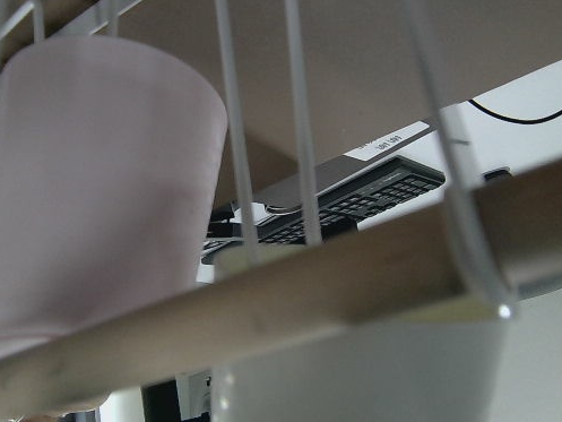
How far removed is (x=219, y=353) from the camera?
8.2cm

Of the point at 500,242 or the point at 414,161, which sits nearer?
the point at 500,242

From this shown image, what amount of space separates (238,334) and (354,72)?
10.83 inches

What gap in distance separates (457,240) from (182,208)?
0.100 m

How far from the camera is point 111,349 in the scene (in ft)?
0.292

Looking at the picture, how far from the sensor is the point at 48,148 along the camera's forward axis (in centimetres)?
13.6

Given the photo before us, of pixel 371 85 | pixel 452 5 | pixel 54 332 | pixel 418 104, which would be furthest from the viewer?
pixel 418 104

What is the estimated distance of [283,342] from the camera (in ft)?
0.257

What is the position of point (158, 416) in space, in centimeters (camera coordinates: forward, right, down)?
(57.8, -13.3, 22.5)

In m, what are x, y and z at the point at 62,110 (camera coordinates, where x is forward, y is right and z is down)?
(0.139, -0.058, -0.027)

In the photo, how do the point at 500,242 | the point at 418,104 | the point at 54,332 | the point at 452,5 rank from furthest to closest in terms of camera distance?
the point at 418,104, the point at 452,5, the point at 54,332, the point at 500,242

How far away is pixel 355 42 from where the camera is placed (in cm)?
29.8

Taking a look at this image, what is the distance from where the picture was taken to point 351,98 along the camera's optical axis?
1.167ft

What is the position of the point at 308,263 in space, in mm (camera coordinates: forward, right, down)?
(75, 4, 7)

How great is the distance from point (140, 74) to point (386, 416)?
11.3cm

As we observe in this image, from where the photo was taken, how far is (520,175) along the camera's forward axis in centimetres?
6.4

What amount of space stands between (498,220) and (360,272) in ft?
0.061

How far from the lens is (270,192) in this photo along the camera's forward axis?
57.8 cm

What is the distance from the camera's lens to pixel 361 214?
0.876m

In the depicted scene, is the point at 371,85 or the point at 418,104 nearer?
the point at 371,85

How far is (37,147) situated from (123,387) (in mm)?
74

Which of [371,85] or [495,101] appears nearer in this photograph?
[371,85]

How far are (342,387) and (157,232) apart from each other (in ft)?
0.204
